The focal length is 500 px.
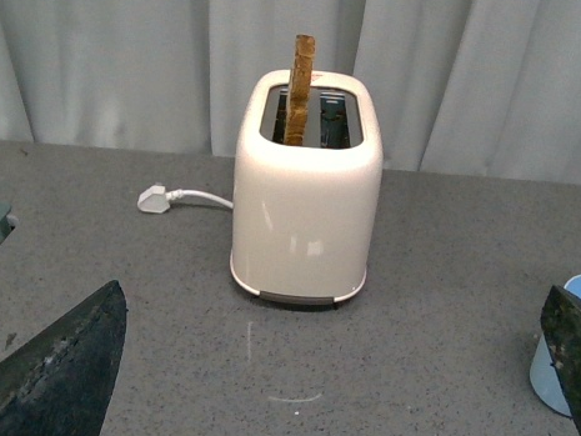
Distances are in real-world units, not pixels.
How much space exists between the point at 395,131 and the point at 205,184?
275 mm

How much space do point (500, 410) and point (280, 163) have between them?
268mm

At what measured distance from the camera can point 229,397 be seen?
40.1 cm

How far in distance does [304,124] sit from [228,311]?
193 millimetres

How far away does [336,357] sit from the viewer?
441 mm

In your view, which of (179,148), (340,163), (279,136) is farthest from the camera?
(179,148)

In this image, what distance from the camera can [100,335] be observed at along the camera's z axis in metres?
0.09

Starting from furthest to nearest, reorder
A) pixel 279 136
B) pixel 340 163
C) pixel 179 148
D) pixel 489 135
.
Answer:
pixel 179 148, pixel 489 135, pixel 279 136, pixel 340 163

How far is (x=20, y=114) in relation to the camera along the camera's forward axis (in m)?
0.72

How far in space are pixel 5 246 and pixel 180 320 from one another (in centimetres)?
23.2

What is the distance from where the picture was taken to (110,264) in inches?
20.61

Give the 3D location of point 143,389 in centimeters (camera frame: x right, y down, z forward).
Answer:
(-11.9, 13.8, 40.2)

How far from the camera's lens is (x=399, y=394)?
0.41m

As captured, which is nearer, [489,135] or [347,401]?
[347,401]

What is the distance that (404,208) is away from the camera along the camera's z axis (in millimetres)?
648

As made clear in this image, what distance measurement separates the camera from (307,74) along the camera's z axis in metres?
0.40

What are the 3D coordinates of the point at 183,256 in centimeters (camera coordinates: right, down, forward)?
(-11.6, 4.2, 53.9)

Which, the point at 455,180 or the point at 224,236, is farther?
the point at 455,180

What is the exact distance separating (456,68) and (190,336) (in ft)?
1.50

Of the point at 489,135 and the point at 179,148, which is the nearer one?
the point at 489,135

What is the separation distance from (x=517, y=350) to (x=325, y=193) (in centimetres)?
23.6

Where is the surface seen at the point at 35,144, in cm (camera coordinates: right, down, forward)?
(-38.0, -11.0, 73.3)

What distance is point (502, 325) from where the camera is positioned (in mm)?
485
